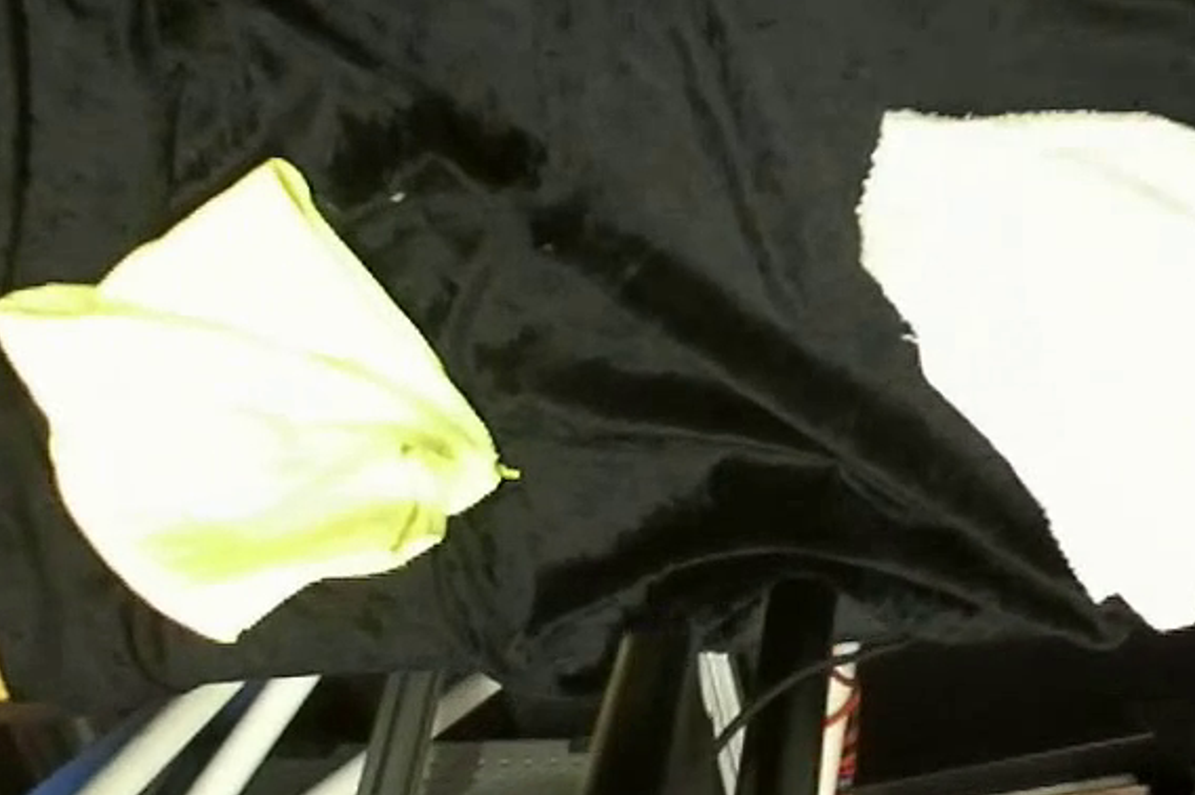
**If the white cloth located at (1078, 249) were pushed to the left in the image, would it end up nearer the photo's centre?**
yes

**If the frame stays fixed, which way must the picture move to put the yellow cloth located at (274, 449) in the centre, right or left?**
right

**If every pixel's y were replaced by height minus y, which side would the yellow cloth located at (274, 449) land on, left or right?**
left

